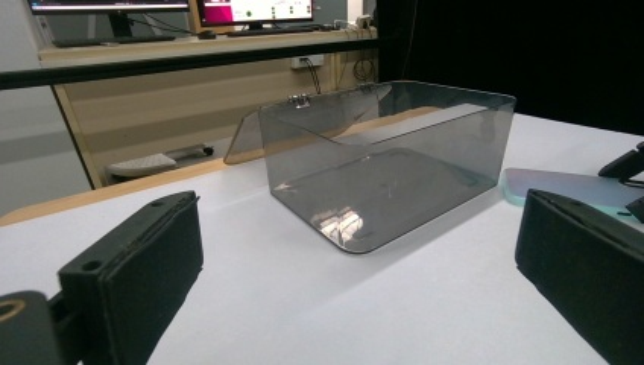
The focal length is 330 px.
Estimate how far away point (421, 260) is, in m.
0.27
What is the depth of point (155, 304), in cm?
6.9
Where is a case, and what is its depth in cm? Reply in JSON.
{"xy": [564, 186], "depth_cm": 35.9}
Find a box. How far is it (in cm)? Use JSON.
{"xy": [395, 152], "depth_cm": 25.0}
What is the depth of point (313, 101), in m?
0.39
